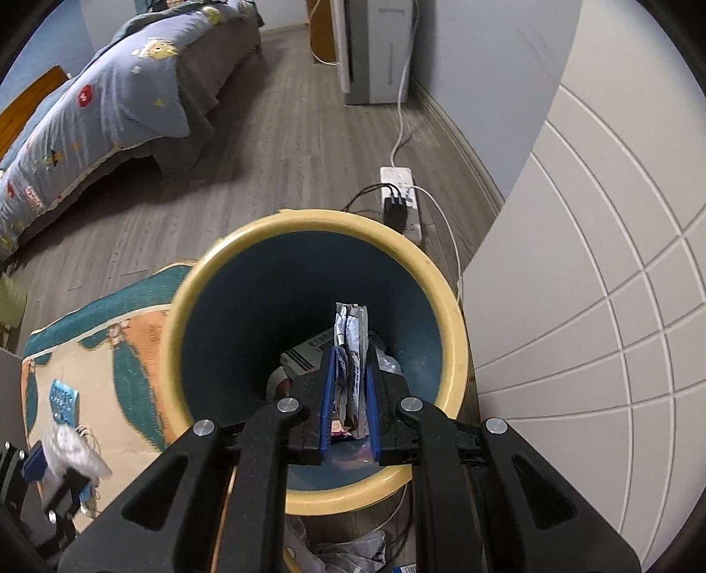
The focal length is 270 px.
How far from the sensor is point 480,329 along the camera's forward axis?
15.39 inches

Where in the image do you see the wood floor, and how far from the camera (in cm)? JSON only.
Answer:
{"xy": [264, 168], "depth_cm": 67.7}

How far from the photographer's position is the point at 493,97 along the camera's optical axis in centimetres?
41.2

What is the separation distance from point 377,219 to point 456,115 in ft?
1.335

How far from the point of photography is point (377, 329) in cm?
37.2

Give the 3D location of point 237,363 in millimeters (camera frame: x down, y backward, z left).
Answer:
(89, -296, 134)

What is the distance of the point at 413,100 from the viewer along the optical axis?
0.831 m

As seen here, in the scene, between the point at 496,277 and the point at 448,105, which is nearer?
the point at 496,277

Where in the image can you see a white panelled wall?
[596,309]

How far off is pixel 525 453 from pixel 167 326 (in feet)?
0.847

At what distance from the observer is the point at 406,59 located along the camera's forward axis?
0.651 m

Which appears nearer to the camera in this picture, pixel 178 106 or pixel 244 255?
pixel 244 255

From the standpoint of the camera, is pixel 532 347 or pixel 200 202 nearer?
pixel 532 347

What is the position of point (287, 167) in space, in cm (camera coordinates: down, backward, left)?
(-32.9, -67.1, 16.8)

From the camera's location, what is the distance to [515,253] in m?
0.278

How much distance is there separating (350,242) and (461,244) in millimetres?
375

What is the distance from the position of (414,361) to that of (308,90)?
113.5 cm

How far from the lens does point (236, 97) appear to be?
3.124 ft

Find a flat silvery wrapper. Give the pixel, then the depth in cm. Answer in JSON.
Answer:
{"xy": [353, 335], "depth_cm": 11.3}

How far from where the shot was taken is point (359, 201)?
59.8 cm
